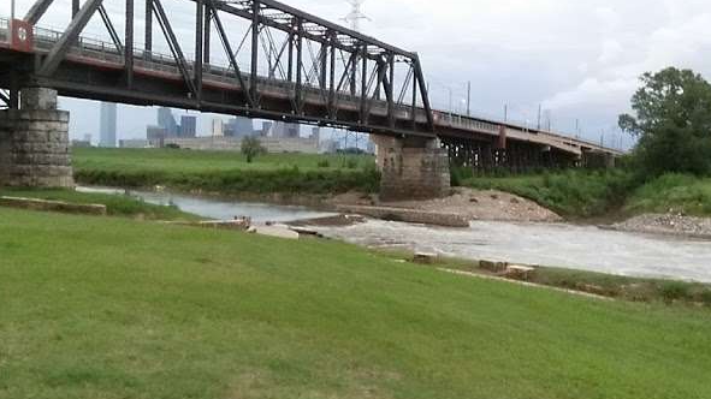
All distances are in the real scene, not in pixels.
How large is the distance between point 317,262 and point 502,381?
8.93 meters

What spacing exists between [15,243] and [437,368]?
877 centimetres

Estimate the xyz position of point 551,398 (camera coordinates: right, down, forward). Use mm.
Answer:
(2305, 2343, 9697)

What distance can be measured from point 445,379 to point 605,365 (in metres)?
3.36

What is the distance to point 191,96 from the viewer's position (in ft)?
176

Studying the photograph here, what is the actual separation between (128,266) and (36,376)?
6.05 meters

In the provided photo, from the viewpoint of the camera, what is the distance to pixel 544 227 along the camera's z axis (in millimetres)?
69247

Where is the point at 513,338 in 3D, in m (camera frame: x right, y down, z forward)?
(2.52, 2.22, 13.14)

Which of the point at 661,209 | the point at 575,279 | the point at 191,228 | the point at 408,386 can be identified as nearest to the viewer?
the point at 408,386

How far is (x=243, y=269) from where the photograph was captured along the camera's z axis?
15174 mm

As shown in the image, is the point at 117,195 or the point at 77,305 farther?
the point at 117,195

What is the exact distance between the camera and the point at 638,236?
6216cm

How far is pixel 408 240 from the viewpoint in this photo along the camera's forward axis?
4848 cm

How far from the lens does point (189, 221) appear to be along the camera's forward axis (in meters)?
30.4

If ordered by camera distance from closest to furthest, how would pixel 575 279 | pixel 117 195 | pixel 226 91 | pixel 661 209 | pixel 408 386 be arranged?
pixel 408 386, pixel 575 279, pixel 117 195, pixel 226 91, pixel 661 209

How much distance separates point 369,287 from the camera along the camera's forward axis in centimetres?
1573

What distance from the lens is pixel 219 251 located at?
17582mm

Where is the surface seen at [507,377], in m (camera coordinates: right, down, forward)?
(1.90, 2.25, 10.35)

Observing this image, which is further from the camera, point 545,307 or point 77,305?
point 545,307

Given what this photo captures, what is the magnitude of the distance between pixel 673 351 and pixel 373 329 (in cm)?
645

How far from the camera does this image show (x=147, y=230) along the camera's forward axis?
2023 centimetres

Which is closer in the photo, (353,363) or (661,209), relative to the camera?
(353,363)

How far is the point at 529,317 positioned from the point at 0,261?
9699 millimetres
